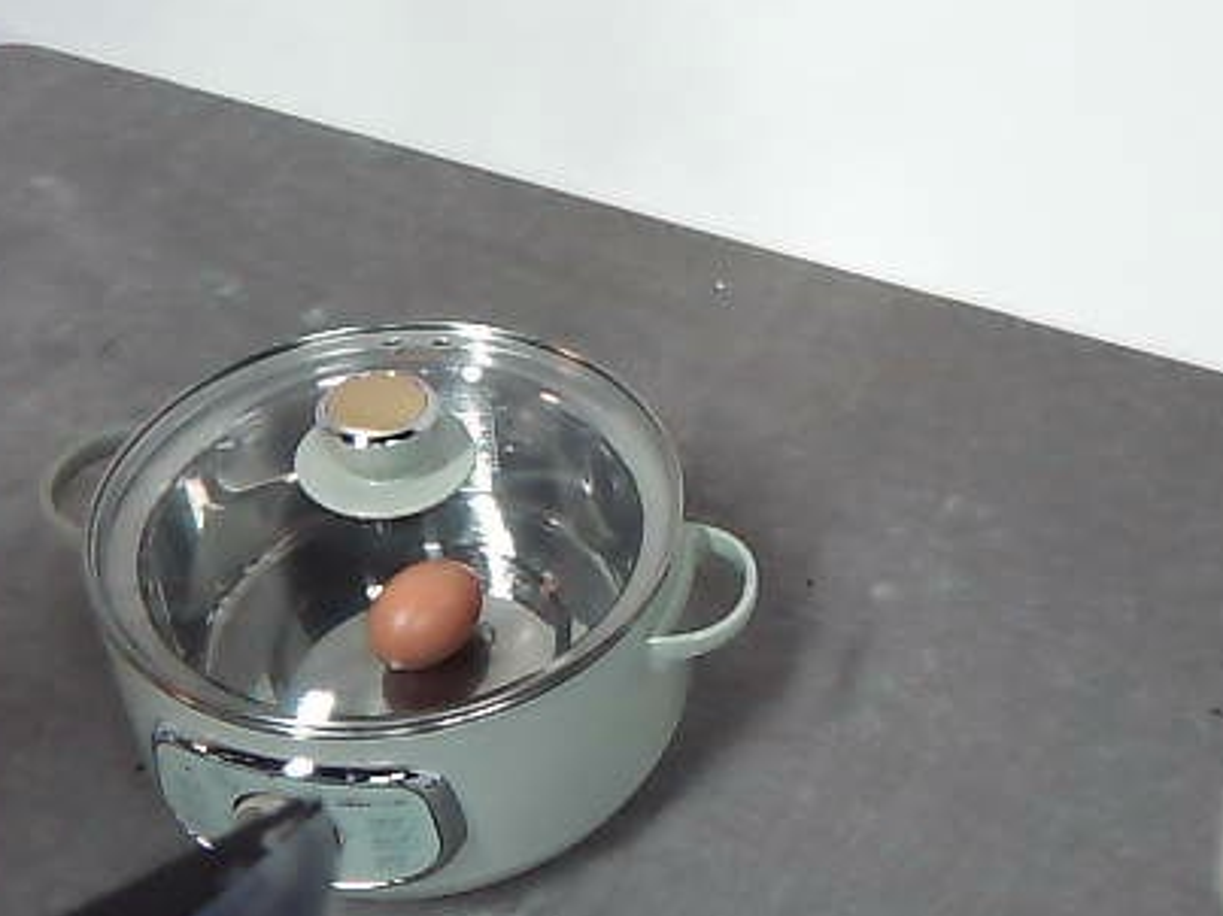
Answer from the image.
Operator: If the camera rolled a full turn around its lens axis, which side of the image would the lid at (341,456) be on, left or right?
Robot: left
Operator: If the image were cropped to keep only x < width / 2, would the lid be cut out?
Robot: no
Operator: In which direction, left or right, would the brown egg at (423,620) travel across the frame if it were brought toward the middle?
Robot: right
